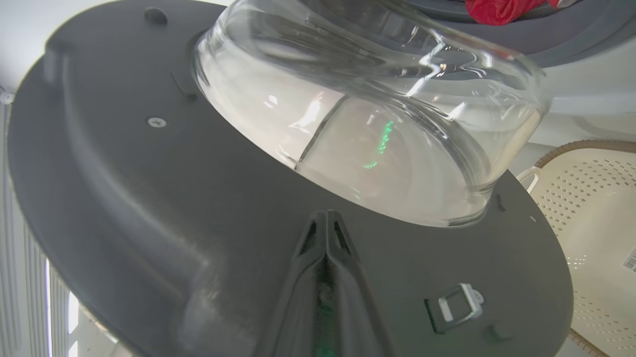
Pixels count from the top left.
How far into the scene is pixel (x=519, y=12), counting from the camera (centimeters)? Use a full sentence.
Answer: In this image, the depth of pixel (x=519, y=12) is roughly 27.3 centimeters.
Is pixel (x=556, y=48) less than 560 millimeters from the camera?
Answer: Yep
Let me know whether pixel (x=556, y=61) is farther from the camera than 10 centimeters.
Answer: Yep
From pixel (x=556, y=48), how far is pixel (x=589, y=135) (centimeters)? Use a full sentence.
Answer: Pixel (x=556, y=48) and pixel (x=589, y=135) are 16.6 centimeters apart.
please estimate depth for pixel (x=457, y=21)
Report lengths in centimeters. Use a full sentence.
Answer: In this image, the depth of pixel (x=457, y=21) is roughly 31.0 centimeters.
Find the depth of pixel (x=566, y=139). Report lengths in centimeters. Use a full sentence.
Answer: The distance from the camera to pixel (x=566, y=139) is 38.1 centimeters.
